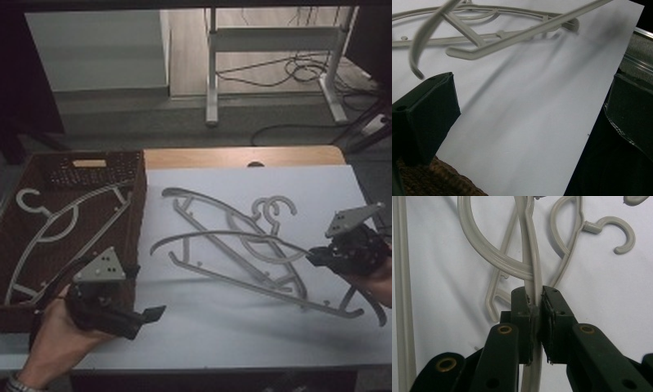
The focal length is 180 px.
The spot at (449, 204) has a depth from the camera of 26.5 cm.
The picture puts the spot at (457, 282) at a depth of 22.6 cm.
Of the spot at (482, 270) and the spot at (612, 230), the one nearer the lens is the spot at (482, 270).
Looking through the camera, the spot at (601, 209) is about 28.8 cm away.
